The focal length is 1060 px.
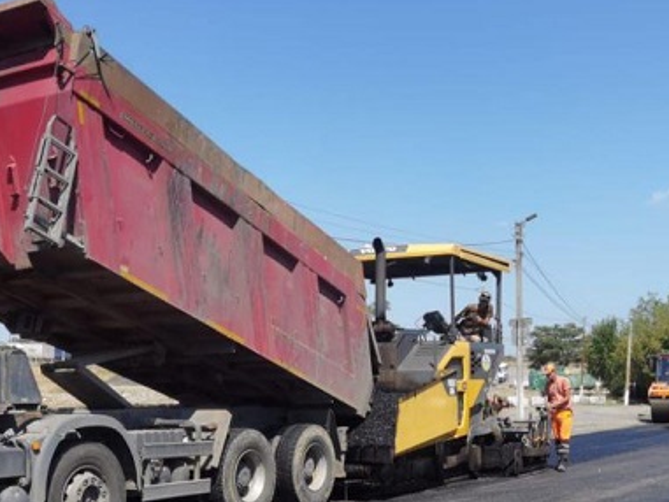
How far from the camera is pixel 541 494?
1178 cm

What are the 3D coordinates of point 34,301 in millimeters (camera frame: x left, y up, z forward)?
(2451, -413, 8479)

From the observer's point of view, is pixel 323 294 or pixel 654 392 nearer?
pixel 323 294

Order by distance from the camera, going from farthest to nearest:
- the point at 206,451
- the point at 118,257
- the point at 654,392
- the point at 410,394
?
the point at 654,392 → the point at 410,394 → the point at 206,451 → the point at 118,257

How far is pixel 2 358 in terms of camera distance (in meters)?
7.45

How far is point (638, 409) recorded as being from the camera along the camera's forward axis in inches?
1690

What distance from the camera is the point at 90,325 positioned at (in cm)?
903

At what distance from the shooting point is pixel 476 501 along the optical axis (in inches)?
438

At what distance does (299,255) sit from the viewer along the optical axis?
9.84 metres

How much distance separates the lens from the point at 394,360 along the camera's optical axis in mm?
11516

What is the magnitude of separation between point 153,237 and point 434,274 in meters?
5.15

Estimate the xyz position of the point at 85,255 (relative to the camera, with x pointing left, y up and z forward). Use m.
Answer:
(1.75, -0.03, 7.33)

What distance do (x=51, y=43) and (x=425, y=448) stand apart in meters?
6.86

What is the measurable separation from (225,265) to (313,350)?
162 centimetres

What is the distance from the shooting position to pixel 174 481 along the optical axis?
28.8ft

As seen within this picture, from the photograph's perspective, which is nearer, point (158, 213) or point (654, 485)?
point (158, 213)

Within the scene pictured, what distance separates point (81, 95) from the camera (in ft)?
24.2

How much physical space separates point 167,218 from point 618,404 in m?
47.4

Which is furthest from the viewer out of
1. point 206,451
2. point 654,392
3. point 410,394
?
point 654,392

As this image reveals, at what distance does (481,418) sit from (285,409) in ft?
11.1

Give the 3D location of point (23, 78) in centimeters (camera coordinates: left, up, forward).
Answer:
(221, 124, 736)

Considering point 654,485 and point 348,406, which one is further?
point 654,485

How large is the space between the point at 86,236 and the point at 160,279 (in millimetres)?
911
